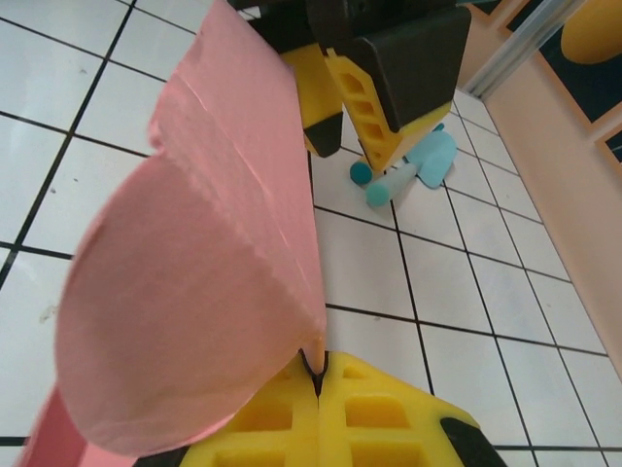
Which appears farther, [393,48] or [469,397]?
[469,397]

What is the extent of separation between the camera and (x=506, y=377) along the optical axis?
35.7cm

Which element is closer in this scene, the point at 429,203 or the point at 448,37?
the point at 448,37

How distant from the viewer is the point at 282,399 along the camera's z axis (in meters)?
0.07

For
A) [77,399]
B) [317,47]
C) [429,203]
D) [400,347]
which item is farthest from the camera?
[429,203]

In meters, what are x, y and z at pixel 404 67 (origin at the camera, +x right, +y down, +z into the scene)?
(0.033, -0.059, 0.134)

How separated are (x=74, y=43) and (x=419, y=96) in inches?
12.83

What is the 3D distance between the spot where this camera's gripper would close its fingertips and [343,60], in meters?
0.11

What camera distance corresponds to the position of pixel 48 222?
9.30 inches

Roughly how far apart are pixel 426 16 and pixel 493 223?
42.1 centimetres

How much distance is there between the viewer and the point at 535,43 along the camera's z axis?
27.85 inches

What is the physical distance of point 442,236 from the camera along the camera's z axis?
0.43 meters

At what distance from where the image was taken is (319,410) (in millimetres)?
66

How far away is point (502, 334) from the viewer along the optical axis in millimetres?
389

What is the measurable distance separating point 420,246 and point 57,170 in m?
0.33

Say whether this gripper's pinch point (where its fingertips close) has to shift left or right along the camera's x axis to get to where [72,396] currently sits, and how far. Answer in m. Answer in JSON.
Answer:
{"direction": "left", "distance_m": 0.035}

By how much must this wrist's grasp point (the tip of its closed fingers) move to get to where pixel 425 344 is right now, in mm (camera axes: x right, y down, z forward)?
(97, 58, 238)

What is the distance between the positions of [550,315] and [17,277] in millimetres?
510

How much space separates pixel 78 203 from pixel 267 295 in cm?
24.5

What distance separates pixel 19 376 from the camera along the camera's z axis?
190 millimetres

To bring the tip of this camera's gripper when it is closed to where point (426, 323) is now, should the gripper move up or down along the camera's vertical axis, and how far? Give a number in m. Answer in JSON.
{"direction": "down", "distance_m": 0.043}

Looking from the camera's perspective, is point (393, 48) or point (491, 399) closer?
point (393, 48)

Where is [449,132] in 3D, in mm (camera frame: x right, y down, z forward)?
(216, -163, 594)

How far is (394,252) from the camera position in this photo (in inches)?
14.88

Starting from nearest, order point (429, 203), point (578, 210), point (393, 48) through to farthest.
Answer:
point (393, 48)
point (429, 203)
point (578, 210)

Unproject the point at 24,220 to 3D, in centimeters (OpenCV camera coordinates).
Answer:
(-17.4, -1.0, 23.1)

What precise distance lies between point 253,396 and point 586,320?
1.828ft
